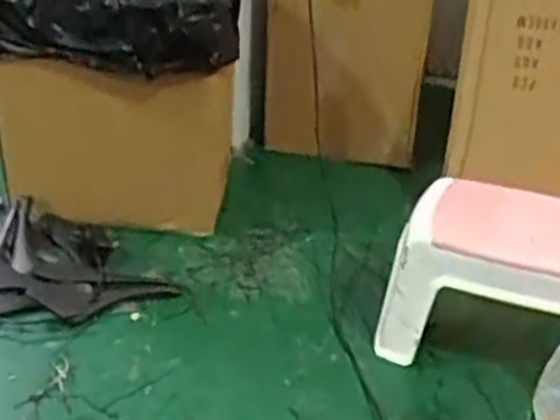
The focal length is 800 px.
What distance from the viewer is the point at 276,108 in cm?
158.7

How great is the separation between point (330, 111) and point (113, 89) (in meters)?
0.47

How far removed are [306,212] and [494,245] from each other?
440 millimetres

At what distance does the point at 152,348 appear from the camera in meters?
1.14

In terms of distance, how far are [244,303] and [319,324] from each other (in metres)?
0.13

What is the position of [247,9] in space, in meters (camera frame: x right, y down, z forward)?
(-0.064, -0.397, 1.591)

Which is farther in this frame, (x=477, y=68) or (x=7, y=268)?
(x=477, y=68)

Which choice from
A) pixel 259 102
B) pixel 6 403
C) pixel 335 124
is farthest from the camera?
pixel 259 102

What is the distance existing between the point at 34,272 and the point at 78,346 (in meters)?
0.17

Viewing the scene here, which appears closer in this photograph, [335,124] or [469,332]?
[469,332]

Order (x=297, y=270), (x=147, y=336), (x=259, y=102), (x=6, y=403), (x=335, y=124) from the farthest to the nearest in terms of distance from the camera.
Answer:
(x=259, y=102)
(x=335, y=124)
(x=297, y=270)
(x=147, y=336)
(x=6, y=403)

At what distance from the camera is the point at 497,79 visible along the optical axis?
1.42 m

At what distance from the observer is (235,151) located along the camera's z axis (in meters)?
1.72

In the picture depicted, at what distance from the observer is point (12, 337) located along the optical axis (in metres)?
1.15

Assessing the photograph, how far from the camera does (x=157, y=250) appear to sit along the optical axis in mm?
1368

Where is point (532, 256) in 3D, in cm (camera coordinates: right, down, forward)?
(33.8, 6.2, 108.8)

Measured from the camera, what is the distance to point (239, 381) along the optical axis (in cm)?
110.3

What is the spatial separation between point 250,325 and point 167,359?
0.496ft

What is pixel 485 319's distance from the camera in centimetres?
117.3

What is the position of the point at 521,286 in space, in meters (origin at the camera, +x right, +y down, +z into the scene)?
(0.314, 0.100, 1.054)

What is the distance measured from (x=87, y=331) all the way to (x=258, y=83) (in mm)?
804

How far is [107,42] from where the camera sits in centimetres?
121.3

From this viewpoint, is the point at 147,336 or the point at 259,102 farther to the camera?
the point at 259,102
